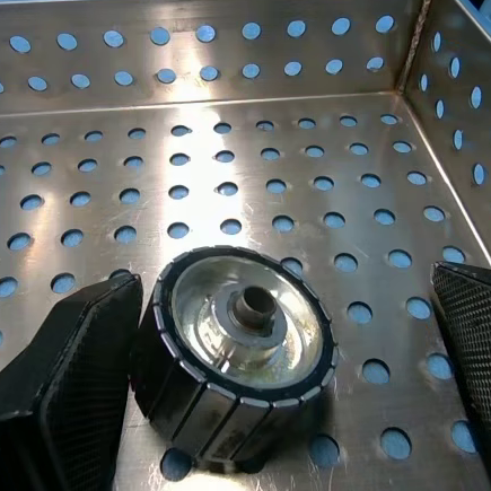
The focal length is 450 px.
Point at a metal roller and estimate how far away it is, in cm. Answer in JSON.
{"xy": [234, 349], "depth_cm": 8.3}
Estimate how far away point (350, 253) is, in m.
0.130
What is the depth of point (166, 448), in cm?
9.3
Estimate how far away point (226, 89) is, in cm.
17.3
